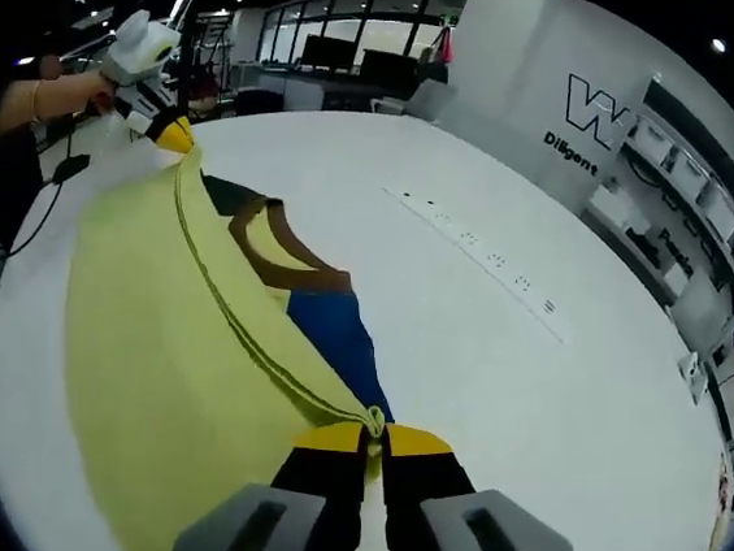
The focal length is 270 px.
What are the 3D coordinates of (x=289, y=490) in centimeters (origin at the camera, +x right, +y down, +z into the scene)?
(-2.2, 5.9, 5.6)

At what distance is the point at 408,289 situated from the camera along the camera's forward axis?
0.740 ft

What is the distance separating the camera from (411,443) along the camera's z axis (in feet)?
0.274

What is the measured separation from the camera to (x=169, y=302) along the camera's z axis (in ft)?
0.489

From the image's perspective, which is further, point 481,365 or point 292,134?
point 292,134

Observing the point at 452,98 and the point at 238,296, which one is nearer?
the point at 238,296

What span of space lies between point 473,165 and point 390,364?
589 millimetres

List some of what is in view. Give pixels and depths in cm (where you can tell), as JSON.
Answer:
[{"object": "yellow T-shirt", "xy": [151, 338], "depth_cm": 12.9}, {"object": "blue sleeve", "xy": [334, 342], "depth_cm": 16.7}, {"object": "black cable", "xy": [44, 221]}, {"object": "white table", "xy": [522, 363], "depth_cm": 19.5}]

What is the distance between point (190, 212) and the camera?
214 mm

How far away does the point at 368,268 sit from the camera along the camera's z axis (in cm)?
23.3

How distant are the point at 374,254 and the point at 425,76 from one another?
2445mm

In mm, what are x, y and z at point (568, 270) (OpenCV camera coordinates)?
(314, -14, 345)

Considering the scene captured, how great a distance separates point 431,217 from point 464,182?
0.201 meters

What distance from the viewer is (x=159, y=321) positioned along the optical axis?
0.138 meters

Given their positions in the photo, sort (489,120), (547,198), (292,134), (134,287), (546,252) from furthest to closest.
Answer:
(489,120) > (547,198) > (292,134) > (546,252) > (134,287)

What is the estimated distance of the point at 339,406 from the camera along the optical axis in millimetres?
128

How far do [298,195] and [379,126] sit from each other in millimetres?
474

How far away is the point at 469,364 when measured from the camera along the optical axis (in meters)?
0.184
